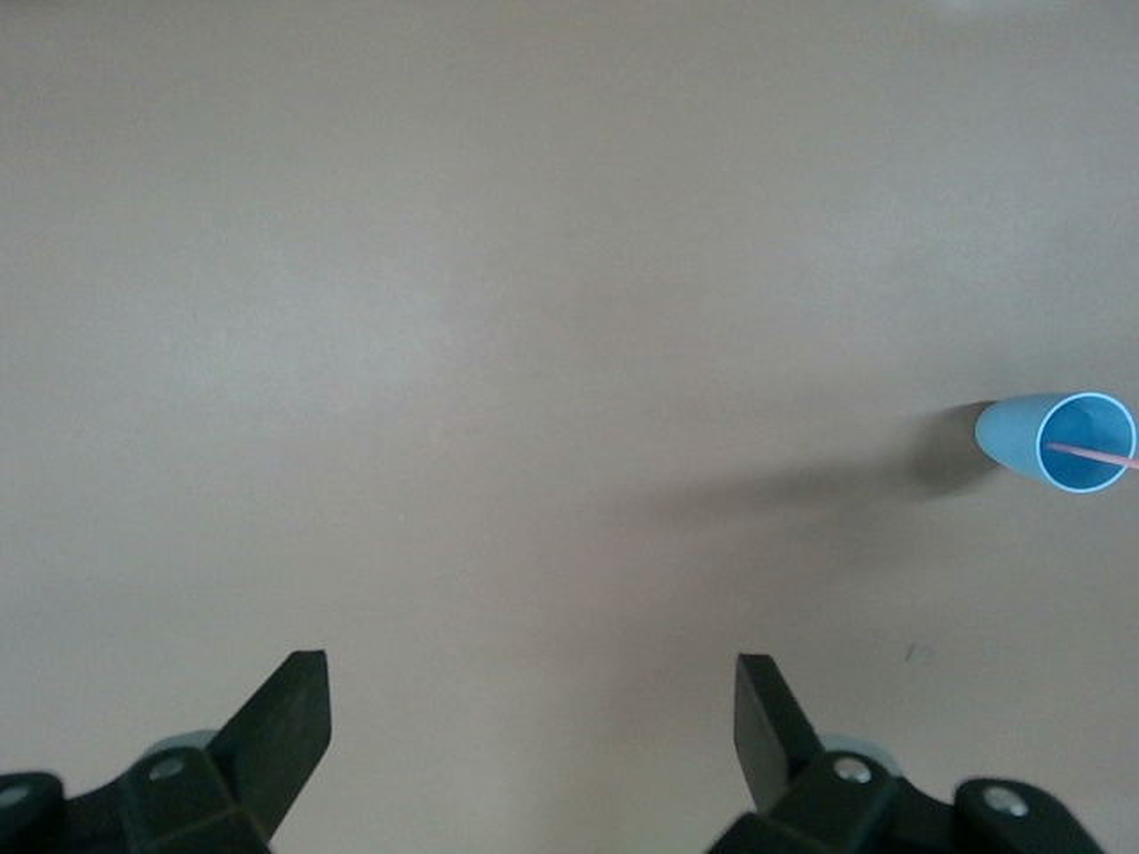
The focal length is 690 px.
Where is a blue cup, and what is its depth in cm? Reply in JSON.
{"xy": [1090, 418], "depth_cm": 55.8}
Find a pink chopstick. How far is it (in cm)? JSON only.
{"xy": [1054, 445], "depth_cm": 57.5}
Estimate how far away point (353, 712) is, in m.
0.653
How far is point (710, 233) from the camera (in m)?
0.610
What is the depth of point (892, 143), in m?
0.603
